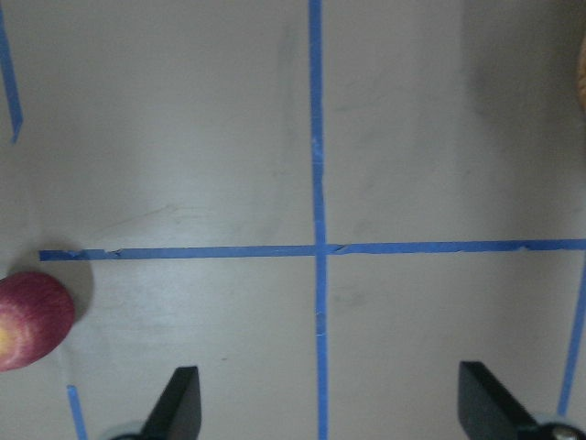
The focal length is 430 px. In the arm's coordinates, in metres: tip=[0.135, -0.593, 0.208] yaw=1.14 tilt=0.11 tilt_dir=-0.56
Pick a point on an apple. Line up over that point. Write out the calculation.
Apple: at (37, 311)
Spot straight below the gripper: (312, 234)
Gap right in the picture ≈ -0.221 m
Gap up in the picture ≈ -0.048 m
Picture right, in the arm's axes = (cos(yaw), sin(yaw)) = (cos(1.14), sin(1.14)) = (0.418, 0.909)
Picture up, in the arm's axes = (-sin(yaw), cos(yaw)) = (-0.909, 0.418)
Move = gap right × picture right + gap up × picture up = -0.221 × (0.418, 0.909) + (-0.048) × (-0.909, 0.418) = (-0.049, -0.221) m
New position = tip + move = (0.135, -0.593) + (-0.049, -0.221) = (0.086, -0.814) m
Length of the move = √((-0.049)² + (-0.221)²) = 0.226 m
Lined up before moving (within 0.02 m)? 0.226 ≥ 0.02, so no
